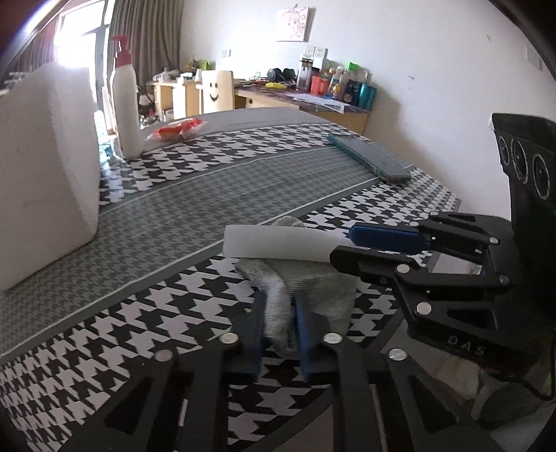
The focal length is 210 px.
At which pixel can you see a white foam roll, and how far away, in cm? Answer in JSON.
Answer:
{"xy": [278, 243], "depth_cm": 13.4}

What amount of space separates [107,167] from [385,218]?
37.9 cm

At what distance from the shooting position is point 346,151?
0.322 meters

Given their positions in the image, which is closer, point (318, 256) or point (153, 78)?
point (318, 256)

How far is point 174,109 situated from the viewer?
150.9cm

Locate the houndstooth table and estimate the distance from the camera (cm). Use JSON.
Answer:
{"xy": [174, 313], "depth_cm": 11.5}

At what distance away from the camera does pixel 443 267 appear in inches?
6.91

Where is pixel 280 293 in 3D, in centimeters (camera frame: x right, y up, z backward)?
(0.1, -2.8, -11.5)

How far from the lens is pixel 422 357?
10.9cm

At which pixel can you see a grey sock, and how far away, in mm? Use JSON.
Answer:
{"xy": [313, 278], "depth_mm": 131}

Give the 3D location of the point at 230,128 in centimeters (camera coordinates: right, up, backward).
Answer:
(-9.2, 21.2, -35.1)

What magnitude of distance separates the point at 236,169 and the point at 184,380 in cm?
22.5

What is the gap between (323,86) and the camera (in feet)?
3.006

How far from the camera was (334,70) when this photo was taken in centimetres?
90.1

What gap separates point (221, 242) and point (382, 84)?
1191mm

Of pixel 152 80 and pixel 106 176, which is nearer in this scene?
pixel 106 176

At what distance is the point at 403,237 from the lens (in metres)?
0.126

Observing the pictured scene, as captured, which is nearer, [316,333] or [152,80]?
[316,333]

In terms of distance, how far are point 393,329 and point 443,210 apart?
9.90 inches

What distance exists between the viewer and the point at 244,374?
0.210 ft
